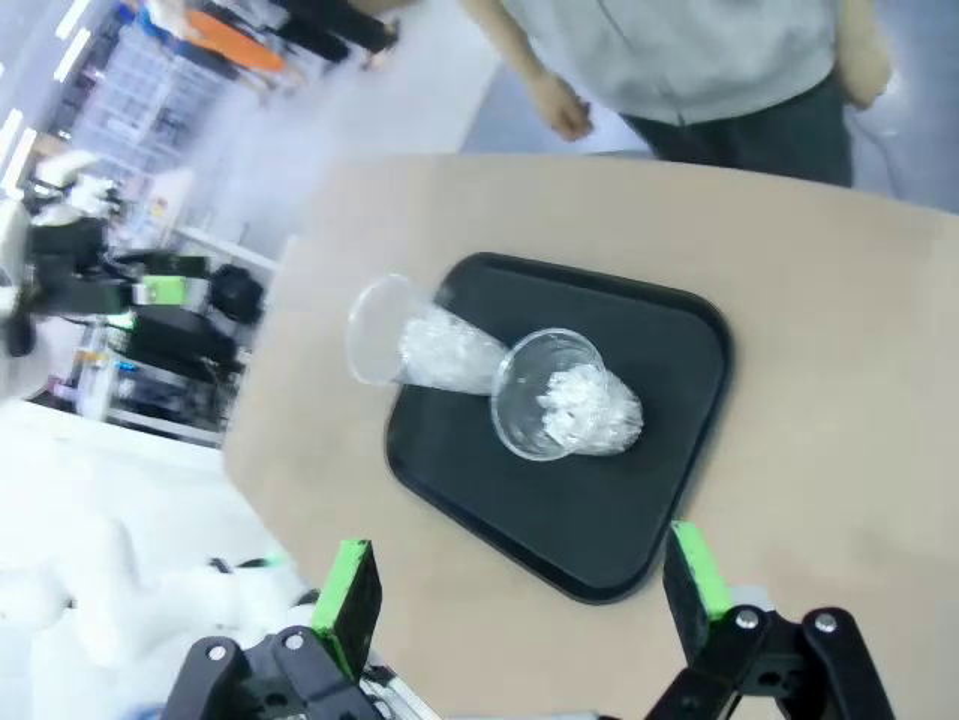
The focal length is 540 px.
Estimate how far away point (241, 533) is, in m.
1.878
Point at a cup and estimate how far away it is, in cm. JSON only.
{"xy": [405, 341], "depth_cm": 43.4}
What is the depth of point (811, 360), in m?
0.345
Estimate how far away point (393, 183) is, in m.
0.735
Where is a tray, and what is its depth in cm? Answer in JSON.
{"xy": [585, 521], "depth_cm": 43.4}
